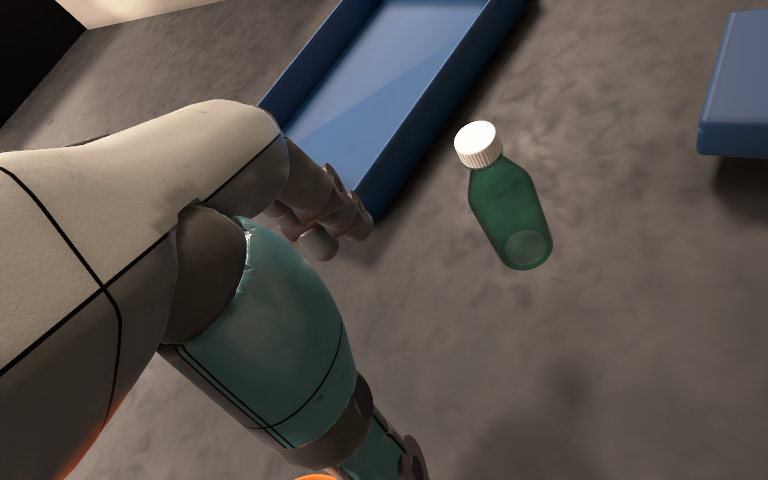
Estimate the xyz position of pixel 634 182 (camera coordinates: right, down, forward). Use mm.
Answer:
(227, -52, 416)

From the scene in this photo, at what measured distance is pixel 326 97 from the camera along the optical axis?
0.706m

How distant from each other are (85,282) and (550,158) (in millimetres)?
464

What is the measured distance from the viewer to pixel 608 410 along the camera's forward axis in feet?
1.108

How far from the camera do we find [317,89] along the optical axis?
0.729 meters

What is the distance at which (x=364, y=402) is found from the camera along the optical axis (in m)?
0.127

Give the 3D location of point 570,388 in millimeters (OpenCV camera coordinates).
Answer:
(145, 116, 356)

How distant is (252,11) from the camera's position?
102.3 cm

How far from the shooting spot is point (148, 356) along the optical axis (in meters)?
0.083

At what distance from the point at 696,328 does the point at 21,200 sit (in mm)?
398

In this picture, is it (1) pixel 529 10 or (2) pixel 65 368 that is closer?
(2) pixel 65 368

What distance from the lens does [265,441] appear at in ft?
0.378

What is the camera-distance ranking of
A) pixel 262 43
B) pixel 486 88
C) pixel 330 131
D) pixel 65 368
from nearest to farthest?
1. pixel 65 368
2. pixel 486 88
3. pixel 330 131
4. pixel 262 43

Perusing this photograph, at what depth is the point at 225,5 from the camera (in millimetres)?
1120

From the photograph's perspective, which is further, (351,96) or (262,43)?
(262,43)

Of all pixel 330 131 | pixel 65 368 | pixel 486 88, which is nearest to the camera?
pixel 65 368

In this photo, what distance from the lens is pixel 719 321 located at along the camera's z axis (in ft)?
1.094

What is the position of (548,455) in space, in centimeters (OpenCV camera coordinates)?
(12.2, 16.0, 34.1)

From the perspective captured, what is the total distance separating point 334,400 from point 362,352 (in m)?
0.351

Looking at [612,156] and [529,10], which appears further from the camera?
[529,10]

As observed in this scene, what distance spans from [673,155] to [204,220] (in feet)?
1.444

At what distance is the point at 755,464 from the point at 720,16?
1.372 ft

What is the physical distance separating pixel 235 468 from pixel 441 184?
367 millimetres
